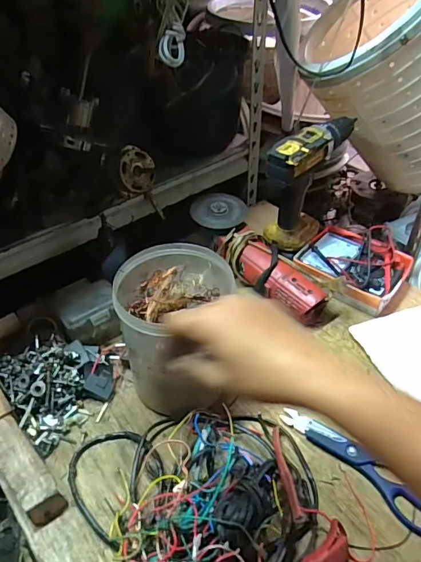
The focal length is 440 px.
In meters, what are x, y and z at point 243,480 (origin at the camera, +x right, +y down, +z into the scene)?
(0.034, 0.202, 0.443)

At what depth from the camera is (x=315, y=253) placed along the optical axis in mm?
739

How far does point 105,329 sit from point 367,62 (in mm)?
568

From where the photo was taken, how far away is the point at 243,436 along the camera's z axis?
0.54 metres

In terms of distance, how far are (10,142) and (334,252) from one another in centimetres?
52.2

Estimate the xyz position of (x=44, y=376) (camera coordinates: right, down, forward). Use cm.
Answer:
(-21.1, 12.2, 55.7)

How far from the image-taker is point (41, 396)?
1.810 ft

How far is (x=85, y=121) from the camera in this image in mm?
750

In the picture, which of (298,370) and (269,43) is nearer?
(298,370)

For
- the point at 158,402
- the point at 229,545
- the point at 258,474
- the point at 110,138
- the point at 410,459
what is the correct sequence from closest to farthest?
the point at 410,459, the point at 229,545, the point at 258,474, the point at 158,402, the point at 110,138

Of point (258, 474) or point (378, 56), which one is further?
point (378, 56)

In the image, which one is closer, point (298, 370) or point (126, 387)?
point (298, 370)

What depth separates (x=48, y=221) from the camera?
0.70 metres

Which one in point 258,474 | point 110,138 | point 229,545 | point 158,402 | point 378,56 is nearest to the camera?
point 229,545

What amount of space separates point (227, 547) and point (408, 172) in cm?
70.9

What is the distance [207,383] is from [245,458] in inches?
8.51

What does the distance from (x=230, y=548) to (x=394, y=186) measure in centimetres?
73.7

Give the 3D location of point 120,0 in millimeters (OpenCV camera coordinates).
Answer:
(-193, -604, 944)

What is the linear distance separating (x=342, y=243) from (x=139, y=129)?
0.45 m

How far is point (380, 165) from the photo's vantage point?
0.85 meters

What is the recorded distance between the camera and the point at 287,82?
2.795 feet

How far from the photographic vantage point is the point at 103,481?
50.6 cm

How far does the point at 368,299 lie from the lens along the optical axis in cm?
66.7
